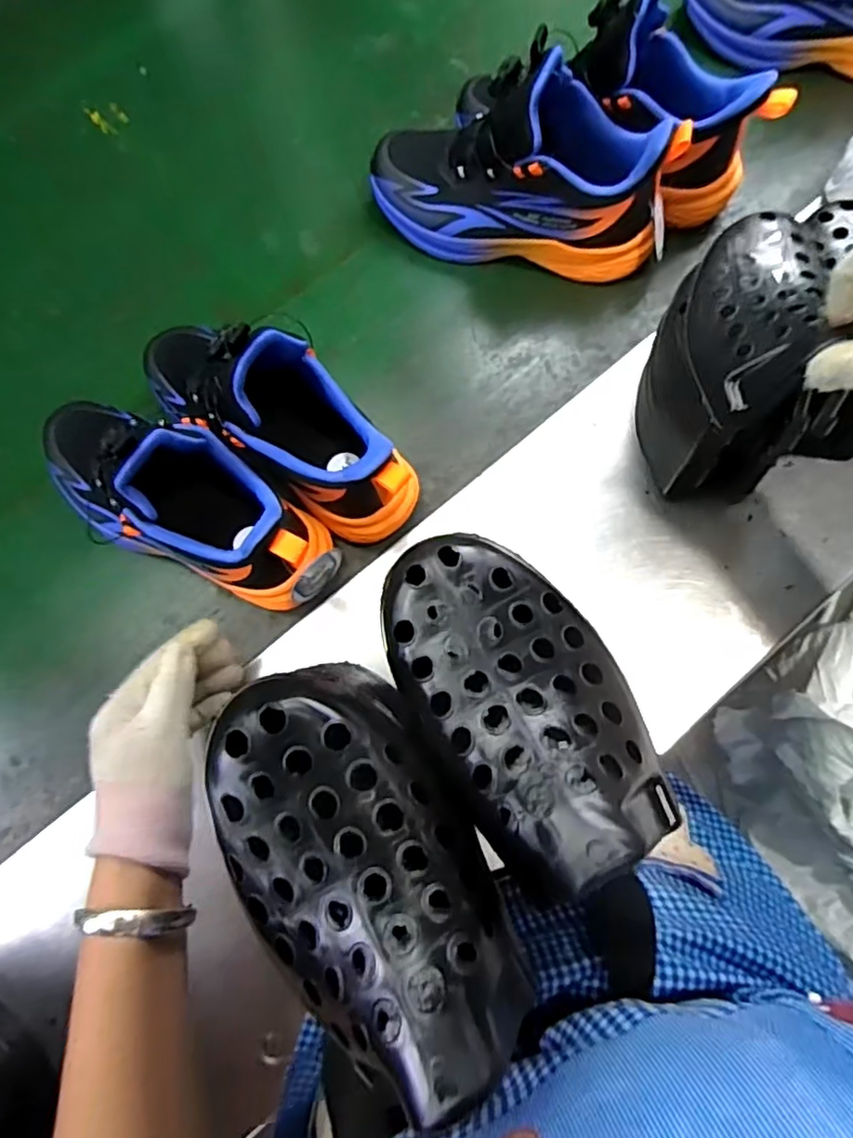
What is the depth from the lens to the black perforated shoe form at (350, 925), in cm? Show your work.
Edge pixels: (253, 682), (486, 1094)
Real size parallel to the image plane ≈ 15.8 cm
Size in pixels = sqrt((486 - 253)^2 + (1094 - 682)^2) = 473 px
Focal length ≈ 650 px
Depth = focal length * real size / size in pixels = 650 * 15.8 / 473 = 21.7 cm
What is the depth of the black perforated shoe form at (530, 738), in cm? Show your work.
Edge pixels: (426, 539), (620, 873)
Real size parallel to the image plane ≈ 14.3 cm
Size in pixels = sqrt((620 - 426)^2 + (873 - 539)^2) = 386 px
Depth = focal length * real size / size in pixels = 650 * 14.3 / 386 = 24.1 cm
